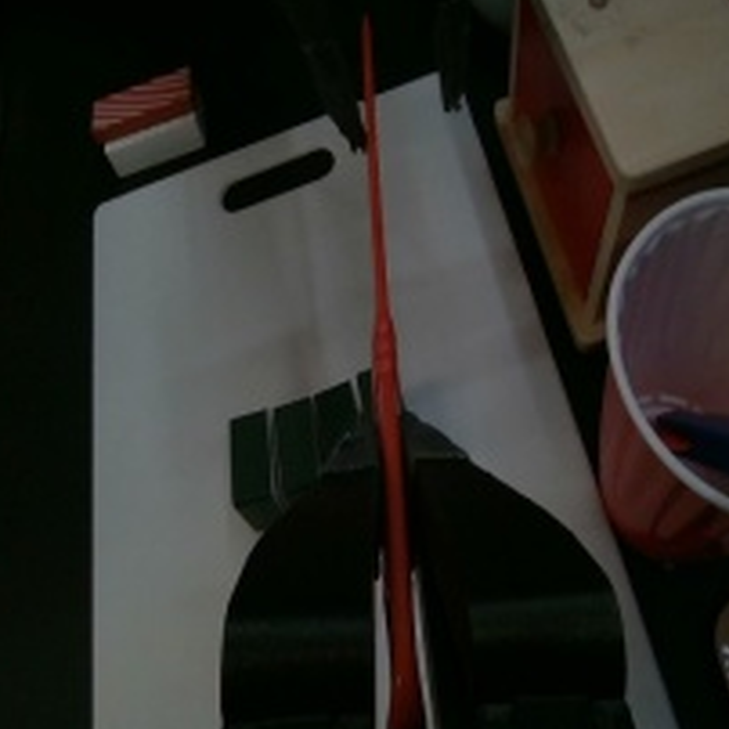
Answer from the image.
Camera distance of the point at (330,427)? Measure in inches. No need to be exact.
11 inches
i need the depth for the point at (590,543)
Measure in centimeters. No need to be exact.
27 centimeters
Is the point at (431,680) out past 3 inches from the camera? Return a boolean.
true
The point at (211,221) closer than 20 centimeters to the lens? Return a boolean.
false
